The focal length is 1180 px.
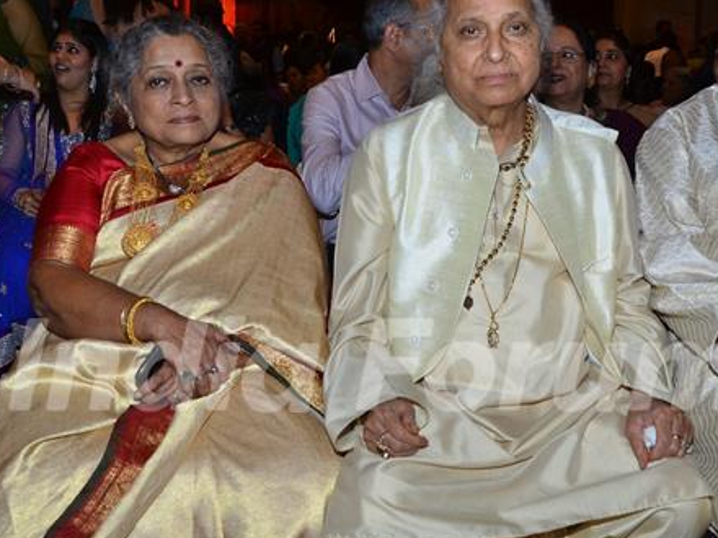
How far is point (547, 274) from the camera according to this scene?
112 inches

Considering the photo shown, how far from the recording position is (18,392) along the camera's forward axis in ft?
9.28

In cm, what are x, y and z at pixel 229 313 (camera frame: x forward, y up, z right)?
(292, -11, -32)

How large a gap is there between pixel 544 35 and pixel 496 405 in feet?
2.99

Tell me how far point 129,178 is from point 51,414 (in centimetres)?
69

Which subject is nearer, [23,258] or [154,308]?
[154,308]

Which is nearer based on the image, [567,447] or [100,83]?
[567,447]

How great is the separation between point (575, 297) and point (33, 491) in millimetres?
1319

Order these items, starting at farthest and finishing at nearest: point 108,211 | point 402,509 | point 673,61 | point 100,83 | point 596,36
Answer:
1. point 673,61
2. point 596,36
3. point 100,83
4. point 108,211
5. point 402,509

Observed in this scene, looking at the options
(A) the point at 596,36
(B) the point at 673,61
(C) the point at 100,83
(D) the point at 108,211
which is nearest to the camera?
(D) the point at 108,211

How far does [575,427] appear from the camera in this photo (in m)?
2.64

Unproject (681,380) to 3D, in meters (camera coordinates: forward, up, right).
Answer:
(2.86, -0.27, 0.79)

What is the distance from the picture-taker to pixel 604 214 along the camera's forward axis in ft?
9.29

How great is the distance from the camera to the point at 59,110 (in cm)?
444

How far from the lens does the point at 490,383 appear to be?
277 centimetres

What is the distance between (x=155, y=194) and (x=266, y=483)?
0.89 meters

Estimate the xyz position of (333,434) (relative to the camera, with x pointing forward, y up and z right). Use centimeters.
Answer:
(264, -37, -6)

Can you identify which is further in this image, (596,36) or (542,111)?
(596,36)

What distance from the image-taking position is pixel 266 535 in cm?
261

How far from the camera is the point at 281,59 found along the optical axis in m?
12.4

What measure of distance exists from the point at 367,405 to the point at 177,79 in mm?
1078

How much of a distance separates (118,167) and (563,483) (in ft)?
4.72

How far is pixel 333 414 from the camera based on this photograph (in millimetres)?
2644
